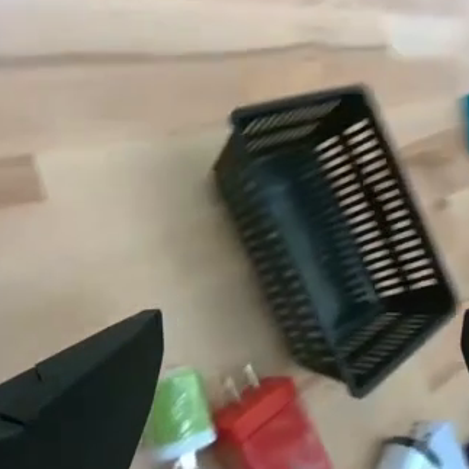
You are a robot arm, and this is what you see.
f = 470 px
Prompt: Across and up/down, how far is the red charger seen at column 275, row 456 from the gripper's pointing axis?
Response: 10 millimeters left / 119 millimeters down

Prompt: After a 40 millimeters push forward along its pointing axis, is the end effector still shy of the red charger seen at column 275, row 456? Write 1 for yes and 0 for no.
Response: 1

